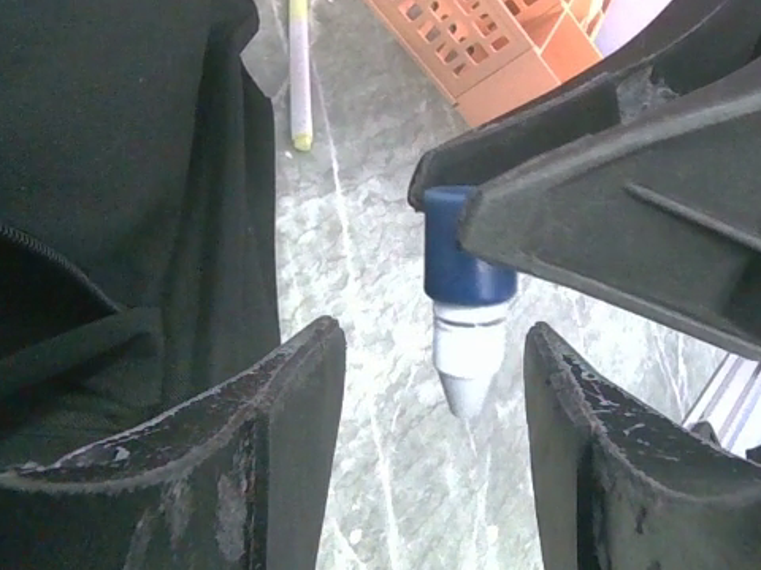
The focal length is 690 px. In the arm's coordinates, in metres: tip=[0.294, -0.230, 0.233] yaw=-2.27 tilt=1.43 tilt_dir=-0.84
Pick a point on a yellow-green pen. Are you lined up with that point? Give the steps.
Yellow-green pen: at (300, 65)
Where the gripper would land if lowered vertically: (432, 331)
Offset right in the image: about 0.058 m (as if seen from straight overhead; perspective puts the point's pixel left of the landing spot)
Offset up in the image: about 0.257 m
Image right, in the arm's axes = (cos(yaw), sin(yaw)) = (cos(-2.27), sin(-2.27)) = (-0.644, -0.765)
Image up, in the arm's axes = (-sin(yaw), cos(yaw)) = (0.765, -0.644)
Move = offset right * image right + offset up * image up = 0.058 * (-0.644, -0.765) + 0.257 * (0.765, -0.644) = (0.159, -0.210) m
Goal = tip + move = (0.294, -0.230) + (0.159, -0.210) = (0.453, -0.440) m
Distance to move = sqrt(0.159^2 + (-0.210)^2) = 0.263 m
Lined up (within 0.02 m)? 0.263 >= 0.02, so no
